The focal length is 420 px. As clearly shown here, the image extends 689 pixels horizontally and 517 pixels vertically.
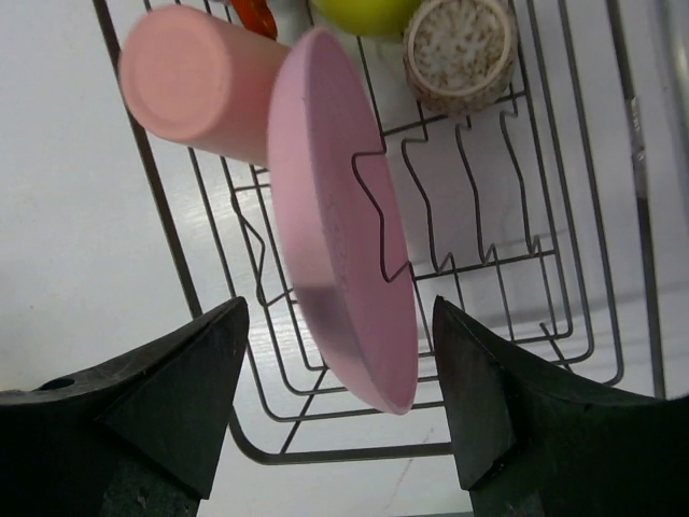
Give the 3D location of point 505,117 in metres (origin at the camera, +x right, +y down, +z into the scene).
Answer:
(0.109, -0.099, 0.302)

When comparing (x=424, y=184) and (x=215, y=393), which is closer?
(x=215, y=393)

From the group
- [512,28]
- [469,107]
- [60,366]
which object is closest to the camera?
[512,28]

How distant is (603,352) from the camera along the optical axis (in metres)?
0.321

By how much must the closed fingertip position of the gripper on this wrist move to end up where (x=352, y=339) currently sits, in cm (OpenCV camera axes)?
(0.5, 1.4, 1.4)

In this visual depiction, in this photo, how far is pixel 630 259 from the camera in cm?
30.3

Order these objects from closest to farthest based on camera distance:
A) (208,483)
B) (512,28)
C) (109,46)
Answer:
(208,483), (512,28), (109,46)

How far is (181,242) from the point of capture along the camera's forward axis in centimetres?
38.8

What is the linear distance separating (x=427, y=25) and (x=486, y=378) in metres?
0.230

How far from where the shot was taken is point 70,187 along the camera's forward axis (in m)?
0.407

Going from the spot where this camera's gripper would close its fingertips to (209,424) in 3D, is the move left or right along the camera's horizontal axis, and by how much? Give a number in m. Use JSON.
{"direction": "left", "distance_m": 0.033}

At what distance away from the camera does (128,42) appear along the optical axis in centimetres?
19.7

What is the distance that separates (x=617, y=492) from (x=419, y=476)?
0.373 metres

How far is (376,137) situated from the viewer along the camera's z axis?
0.287m

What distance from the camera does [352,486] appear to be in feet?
1.310

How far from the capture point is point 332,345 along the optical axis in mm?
166

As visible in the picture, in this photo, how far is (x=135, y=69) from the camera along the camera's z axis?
7.85 inches

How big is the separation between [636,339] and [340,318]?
0.269m

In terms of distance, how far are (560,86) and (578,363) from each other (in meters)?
0.206

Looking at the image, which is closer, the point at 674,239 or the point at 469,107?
the point at 469,107

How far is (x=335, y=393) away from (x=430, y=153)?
22.4 centimetres

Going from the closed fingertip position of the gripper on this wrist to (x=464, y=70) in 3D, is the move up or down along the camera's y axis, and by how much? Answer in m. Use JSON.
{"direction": "up", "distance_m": 0.130}

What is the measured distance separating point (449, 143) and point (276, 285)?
187 mm

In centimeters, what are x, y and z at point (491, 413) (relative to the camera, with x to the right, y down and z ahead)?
(2.8, 3.1, 8.4)

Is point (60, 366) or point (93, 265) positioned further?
point (60, 366)

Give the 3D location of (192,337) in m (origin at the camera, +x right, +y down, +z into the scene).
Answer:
(-0.040, 0.020, 0.105)

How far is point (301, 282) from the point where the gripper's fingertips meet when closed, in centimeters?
1.8
